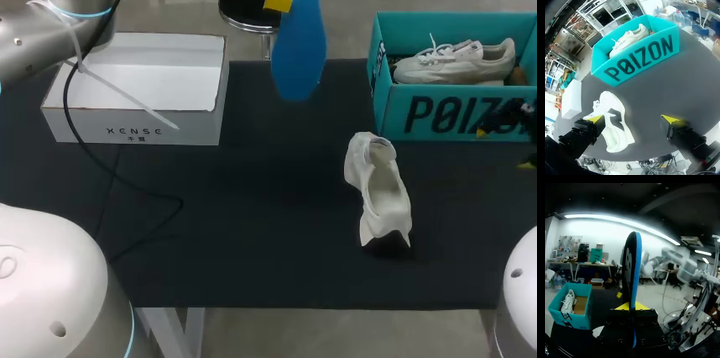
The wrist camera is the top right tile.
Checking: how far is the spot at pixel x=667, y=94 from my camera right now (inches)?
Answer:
11.1 in.
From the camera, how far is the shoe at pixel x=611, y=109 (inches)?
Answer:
11.9 in.
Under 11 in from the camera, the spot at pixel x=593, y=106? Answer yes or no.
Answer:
No.
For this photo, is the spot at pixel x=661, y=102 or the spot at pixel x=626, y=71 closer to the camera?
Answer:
The spot at pixel x=661, y=102.
